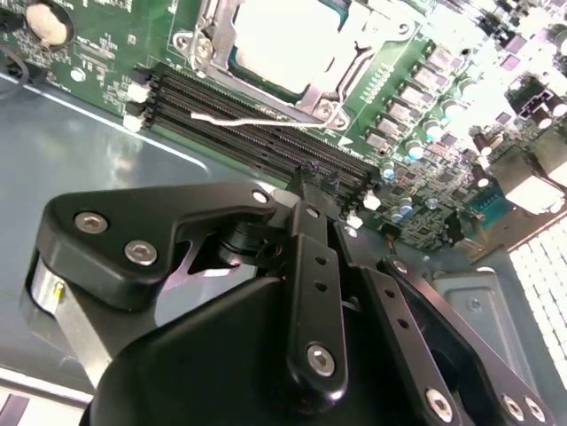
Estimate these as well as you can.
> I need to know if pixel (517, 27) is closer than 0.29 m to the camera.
Yes.
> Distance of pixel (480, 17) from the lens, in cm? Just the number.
15.2
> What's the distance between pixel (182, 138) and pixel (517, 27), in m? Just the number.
0.179
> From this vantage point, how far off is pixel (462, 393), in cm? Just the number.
8.5
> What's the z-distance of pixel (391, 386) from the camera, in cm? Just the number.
6.9
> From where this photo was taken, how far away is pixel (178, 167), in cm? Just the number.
21.5
